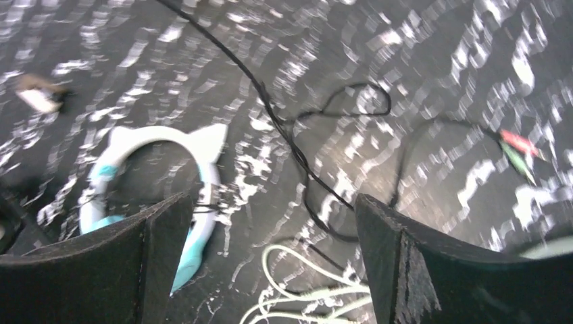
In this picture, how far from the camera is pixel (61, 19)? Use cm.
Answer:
46.8 cm
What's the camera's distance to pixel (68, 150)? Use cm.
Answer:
44.1 cm
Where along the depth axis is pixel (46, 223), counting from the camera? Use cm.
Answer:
43.9 cm
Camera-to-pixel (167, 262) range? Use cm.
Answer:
11.2 cm
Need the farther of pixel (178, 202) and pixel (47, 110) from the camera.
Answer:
Pixel (47, 110)
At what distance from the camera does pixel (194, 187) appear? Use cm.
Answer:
38.5 cm
